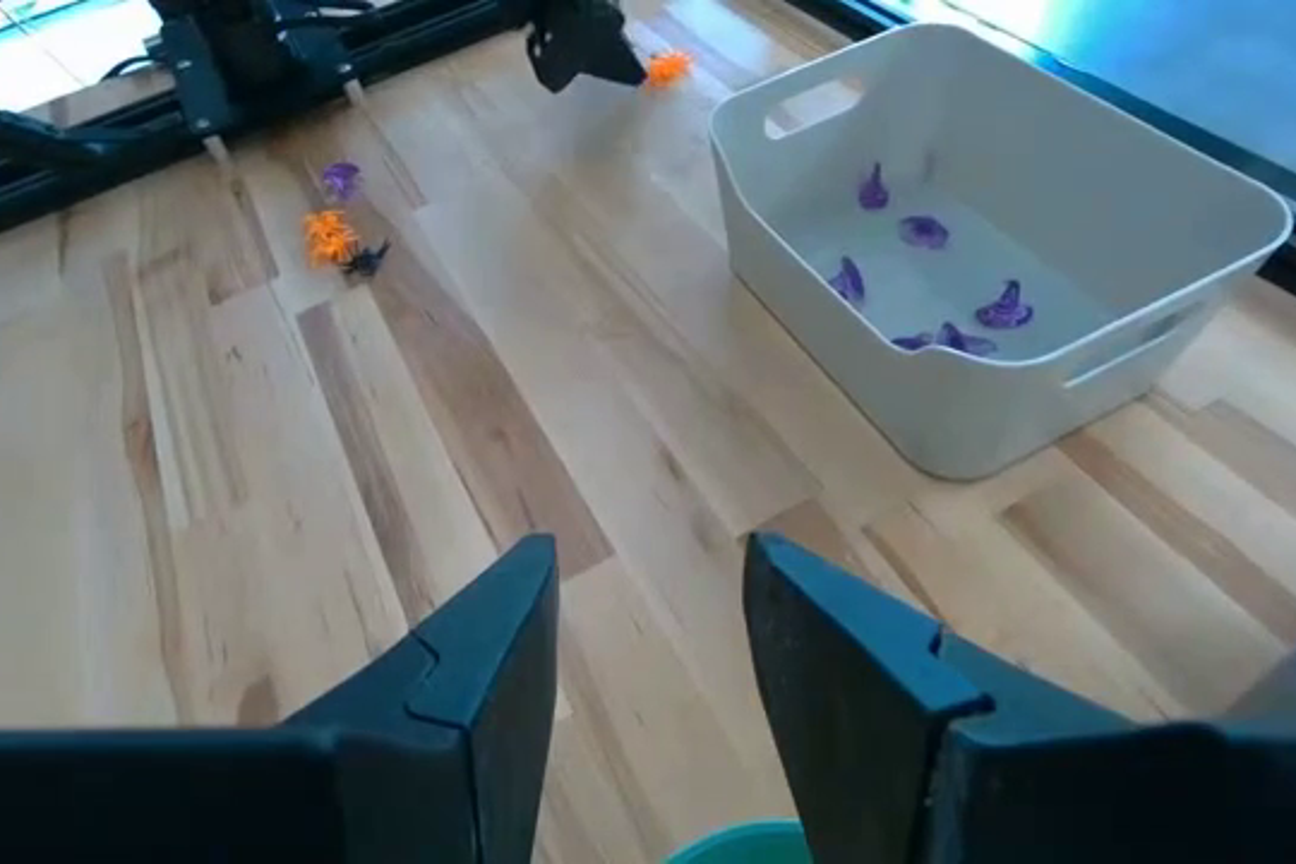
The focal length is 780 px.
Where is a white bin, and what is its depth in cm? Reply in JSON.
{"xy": [1093, 212], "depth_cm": 33.8}
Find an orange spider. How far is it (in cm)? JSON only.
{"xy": [673, 61], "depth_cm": 53.7}
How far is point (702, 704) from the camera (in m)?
0.279
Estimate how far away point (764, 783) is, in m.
0.260
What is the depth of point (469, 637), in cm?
7.3
